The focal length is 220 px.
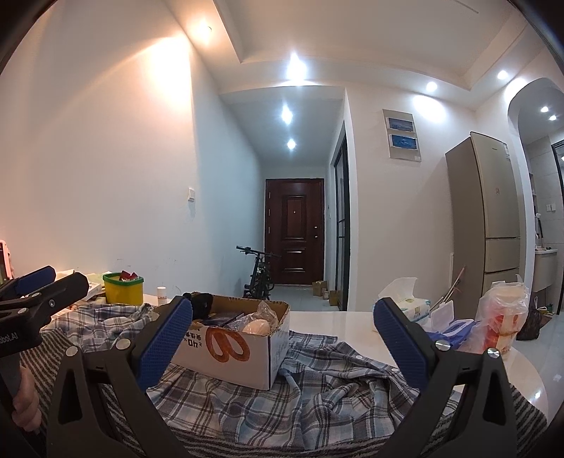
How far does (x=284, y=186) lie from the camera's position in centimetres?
437.6

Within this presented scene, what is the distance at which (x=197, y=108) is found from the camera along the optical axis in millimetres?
1434

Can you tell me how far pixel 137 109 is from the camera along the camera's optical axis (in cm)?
80.3

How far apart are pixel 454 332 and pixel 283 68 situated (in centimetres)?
214.1

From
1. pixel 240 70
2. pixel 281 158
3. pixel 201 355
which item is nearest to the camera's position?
pixel 201 355

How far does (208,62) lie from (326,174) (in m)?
3.091

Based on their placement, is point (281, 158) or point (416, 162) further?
point (281, 158)

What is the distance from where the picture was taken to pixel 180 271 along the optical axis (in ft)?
4.488

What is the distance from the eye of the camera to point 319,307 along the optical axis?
115.21 inches

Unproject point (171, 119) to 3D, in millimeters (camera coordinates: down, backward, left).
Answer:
(-751, -1135, 710)

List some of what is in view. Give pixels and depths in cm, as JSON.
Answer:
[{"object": "white table", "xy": [338, 324], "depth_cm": 51.1}, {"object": "shirt", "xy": [317, 395], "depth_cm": 21.2}, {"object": "tissue box", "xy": [405, 303], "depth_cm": 42.1}]

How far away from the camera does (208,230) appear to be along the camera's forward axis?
1843mm

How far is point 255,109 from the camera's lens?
86.69 inches

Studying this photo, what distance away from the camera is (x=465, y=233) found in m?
1.300

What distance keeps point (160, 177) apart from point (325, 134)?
2.406 metres

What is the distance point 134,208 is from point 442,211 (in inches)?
88.15

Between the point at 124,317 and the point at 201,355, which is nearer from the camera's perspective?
the point at 201,355

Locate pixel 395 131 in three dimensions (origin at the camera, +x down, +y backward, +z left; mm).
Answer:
(-921, -1571, -1013)
